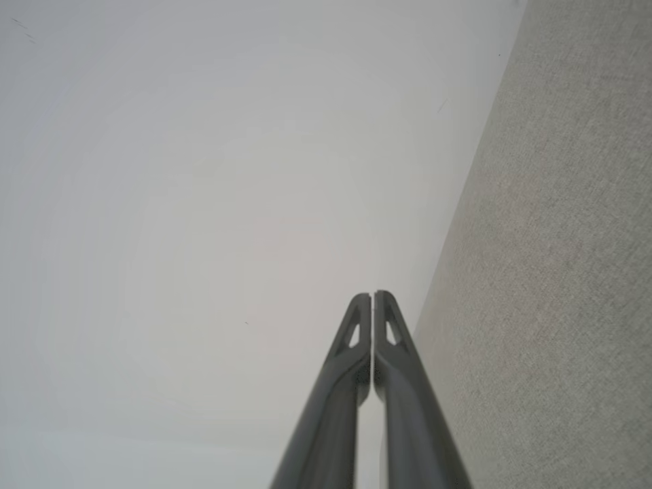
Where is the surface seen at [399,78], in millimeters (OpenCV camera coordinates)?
(114, -259, 504)

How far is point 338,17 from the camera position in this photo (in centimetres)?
47.1

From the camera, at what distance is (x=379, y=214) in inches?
24.23

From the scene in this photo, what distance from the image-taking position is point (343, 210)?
2.000 feet

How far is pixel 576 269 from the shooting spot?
0.170m

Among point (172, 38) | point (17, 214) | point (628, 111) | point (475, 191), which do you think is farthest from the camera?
point (17, 214)

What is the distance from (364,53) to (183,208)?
1.281ft

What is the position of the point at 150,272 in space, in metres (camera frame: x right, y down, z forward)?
(-0.325, 0.051, 0.658)

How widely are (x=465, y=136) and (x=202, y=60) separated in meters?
0.421

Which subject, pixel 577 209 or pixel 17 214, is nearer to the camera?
pixel 577 209

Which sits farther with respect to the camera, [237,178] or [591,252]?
[237,178]

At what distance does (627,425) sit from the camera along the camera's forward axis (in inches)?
5.14

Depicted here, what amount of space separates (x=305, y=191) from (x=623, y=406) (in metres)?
0.516

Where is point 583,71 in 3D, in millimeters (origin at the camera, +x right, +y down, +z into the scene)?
(161, -109, 186)

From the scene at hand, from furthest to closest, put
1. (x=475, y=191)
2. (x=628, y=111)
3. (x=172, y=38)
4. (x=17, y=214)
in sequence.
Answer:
(x=17, y=214), (x=172, y=38), (x=475, y=191), (x=628, y=111)

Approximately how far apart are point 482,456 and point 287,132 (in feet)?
1.617

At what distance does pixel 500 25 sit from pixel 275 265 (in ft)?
1.788

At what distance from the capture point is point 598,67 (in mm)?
174

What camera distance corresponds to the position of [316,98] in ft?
1.712

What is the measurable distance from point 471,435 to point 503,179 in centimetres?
21.9

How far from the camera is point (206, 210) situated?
0.602 m

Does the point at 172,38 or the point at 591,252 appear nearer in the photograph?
the point at 591,252

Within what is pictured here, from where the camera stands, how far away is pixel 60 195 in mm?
579
